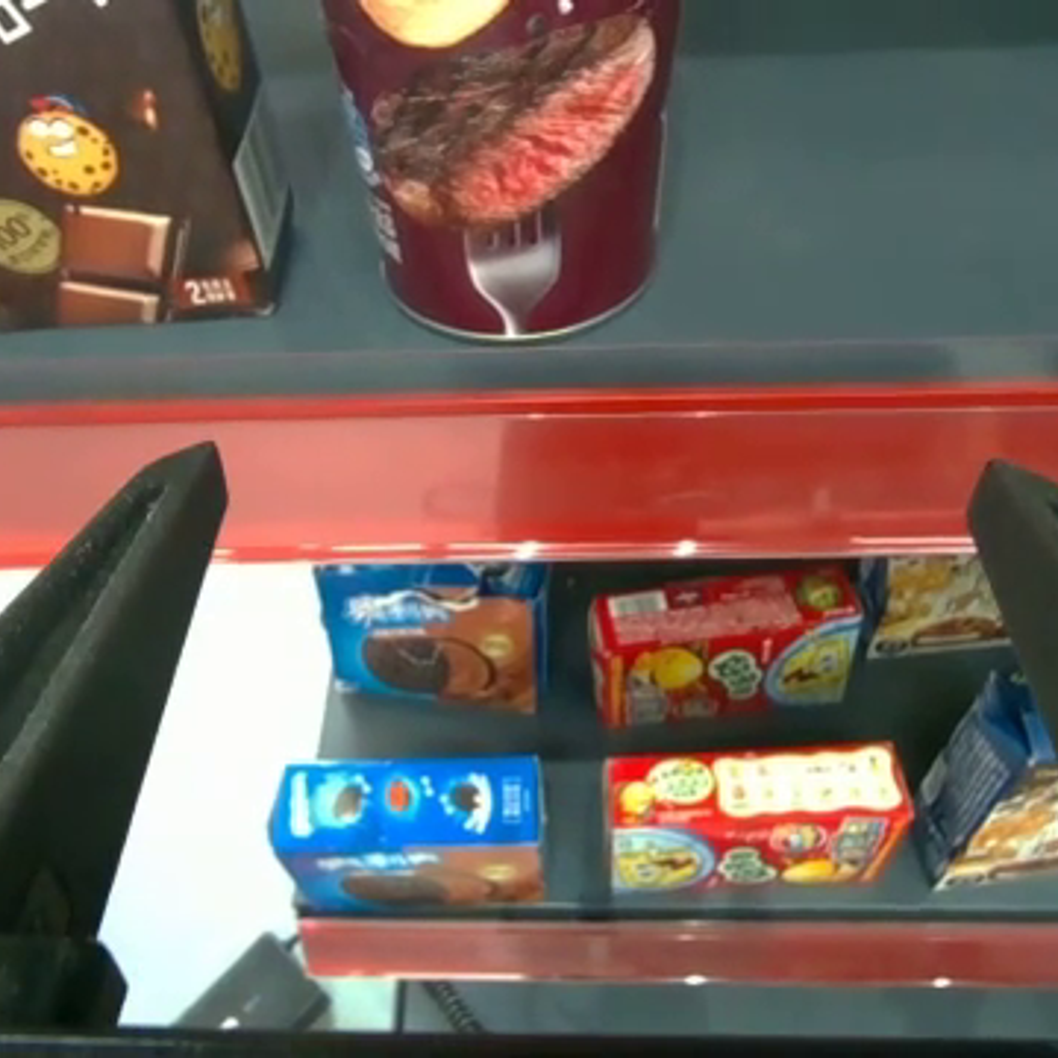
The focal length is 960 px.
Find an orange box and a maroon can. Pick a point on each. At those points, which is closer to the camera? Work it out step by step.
Orange box: pixel (786, 818), depth ≈ 47.7 cm
Maroon can: pixel (504, 89), depth ≈ 17.0 cm
Depths: 17.0 < 47.7
Closer: maroon can
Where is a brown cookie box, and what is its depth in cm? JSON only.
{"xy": [27, 136], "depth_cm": 18.7}
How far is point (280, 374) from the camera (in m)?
0.216
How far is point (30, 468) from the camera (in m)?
0.219
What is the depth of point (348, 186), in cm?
25.1
